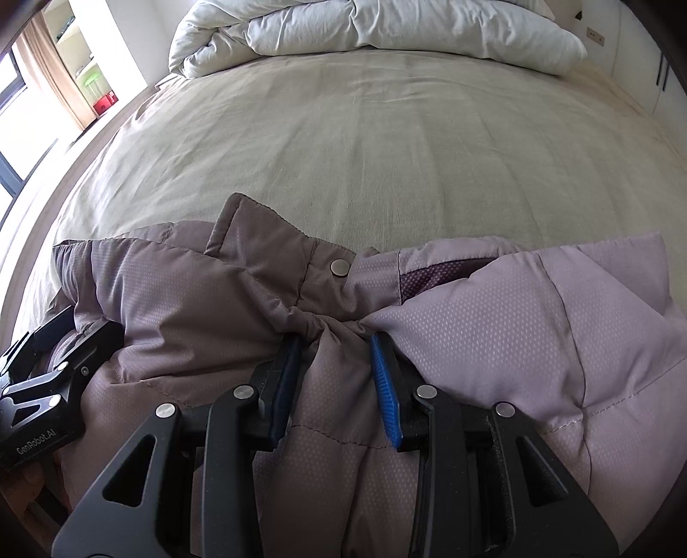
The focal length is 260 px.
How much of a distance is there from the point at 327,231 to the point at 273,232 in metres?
0.040

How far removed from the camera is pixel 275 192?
195mm

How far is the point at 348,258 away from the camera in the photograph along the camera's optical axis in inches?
5.71

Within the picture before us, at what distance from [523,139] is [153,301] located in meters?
0.331

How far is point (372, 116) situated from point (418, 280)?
0.643ft

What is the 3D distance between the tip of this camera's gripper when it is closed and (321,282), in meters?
0.035

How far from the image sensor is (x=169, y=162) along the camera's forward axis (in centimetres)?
25.8

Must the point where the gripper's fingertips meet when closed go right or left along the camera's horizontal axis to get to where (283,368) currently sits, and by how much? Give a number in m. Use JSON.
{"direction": "left", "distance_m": 0.021}

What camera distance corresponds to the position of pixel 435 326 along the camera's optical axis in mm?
100

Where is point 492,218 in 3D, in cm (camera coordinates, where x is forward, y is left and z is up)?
(15.5, -10.7, 3.9)

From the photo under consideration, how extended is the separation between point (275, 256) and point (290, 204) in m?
0.066

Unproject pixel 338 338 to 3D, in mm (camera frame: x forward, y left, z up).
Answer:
(118, -2, -28)

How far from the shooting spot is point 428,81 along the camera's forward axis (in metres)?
0.271

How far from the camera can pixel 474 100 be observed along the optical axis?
0.236 metres

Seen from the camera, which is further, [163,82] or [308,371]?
[163,82]

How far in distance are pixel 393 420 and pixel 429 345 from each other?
0.125ft

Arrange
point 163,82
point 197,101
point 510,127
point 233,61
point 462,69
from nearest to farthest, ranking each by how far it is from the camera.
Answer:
point 510,127 → point 462,69 → point 197,101 → point 233,61 → point 163,82

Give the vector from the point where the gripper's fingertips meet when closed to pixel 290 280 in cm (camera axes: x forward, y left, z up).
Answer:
(0.3, 2.4, 3.4)

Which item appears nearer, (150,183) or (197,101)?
(150,183)

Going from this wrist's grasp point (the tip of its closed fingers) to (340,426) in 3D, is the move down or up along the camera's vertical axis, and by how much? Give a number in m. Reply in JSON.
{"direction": "down", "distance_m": 0.027}

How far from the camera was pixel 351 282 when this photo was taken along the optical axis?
0.437 ft

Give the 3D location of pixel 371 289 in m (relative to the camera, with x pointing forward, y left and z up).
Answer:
(0.129, -0.018, -0.007)

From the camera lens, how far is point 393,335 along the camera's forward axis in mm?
110

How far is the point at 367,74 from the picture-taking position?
0.296 metres

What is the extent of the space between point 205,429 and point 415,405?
0.215 feet

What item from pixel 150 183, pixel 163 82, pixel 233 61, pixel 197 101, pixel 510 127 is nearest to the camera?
pixel 510 127

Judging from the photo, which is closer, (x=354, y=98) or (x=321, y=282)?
(x=321, y=282)
